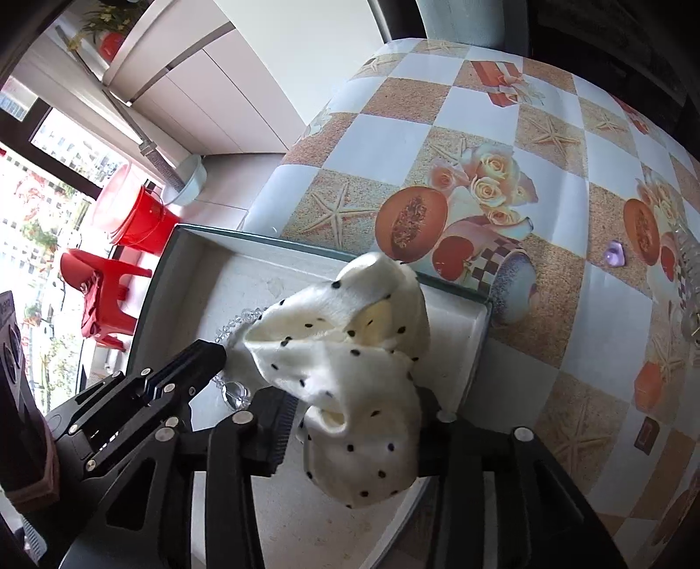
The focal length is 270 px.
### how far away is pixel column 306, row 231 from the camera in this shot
Somewhere near 17.2 cm.

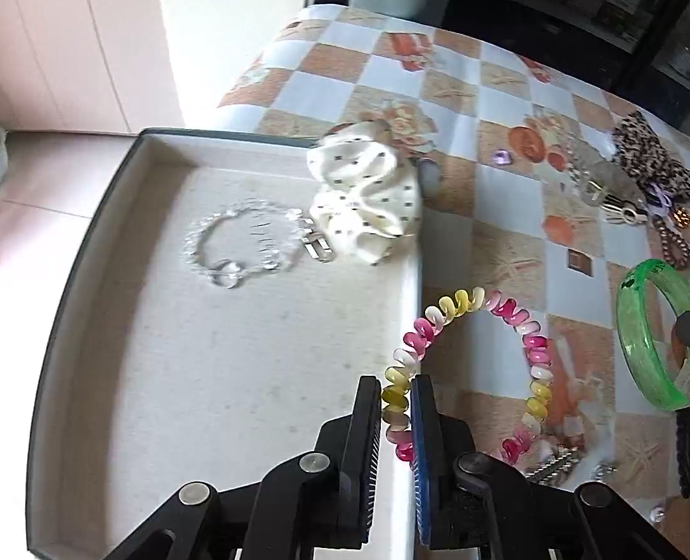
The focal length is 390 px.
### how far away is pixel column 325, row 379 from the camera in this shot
Somewhere near 22.0 cm.

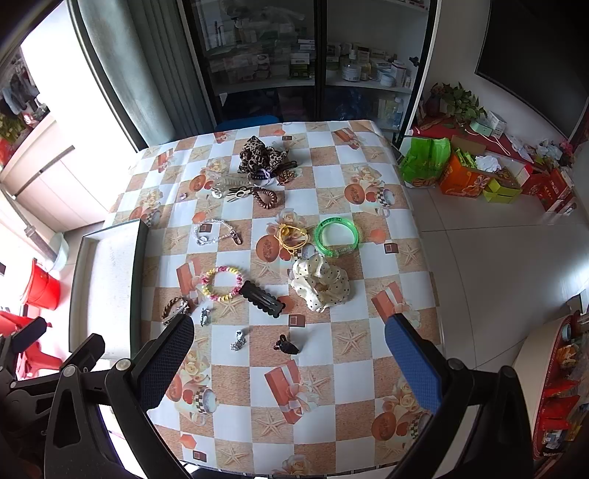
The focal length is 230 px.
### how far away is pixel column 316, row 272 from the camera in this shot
Somewhere near 33.2 cm.

